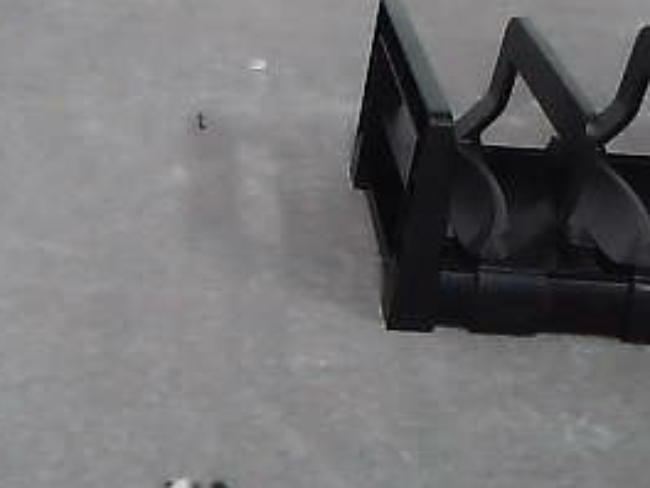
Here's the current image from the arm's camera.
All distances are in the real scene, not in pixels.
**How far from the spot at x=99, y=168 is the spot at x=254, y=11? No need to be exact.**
22 cm.

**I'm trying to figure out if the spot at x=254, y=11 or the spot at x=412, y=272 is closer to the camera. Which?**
The spot at x=412, y=272.

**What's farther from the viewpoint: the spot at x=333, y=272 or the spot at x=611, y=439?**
The spot at x=333, y=272.

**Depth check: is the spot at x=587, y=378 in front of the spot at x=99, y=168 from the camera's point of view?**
Yes.

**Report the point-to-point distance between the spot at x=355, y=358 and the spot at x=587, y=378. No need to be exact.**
8 cm.

